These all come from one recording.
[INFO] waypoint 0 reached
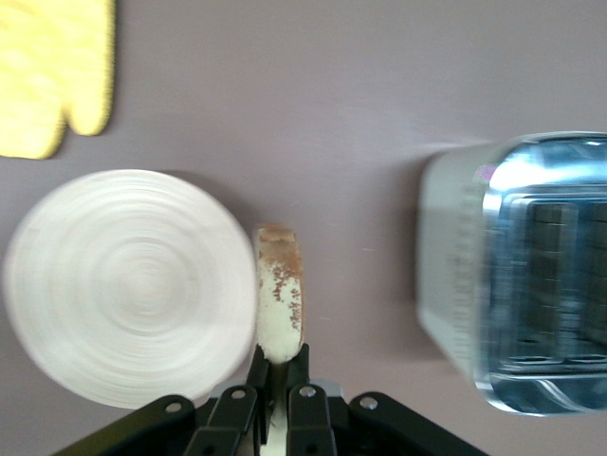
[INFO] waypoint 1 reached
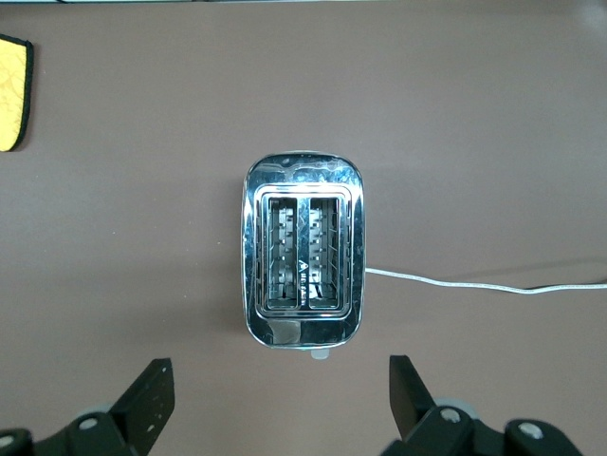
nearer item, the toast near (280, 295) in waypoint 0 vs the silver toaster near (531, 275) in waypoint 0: the toast
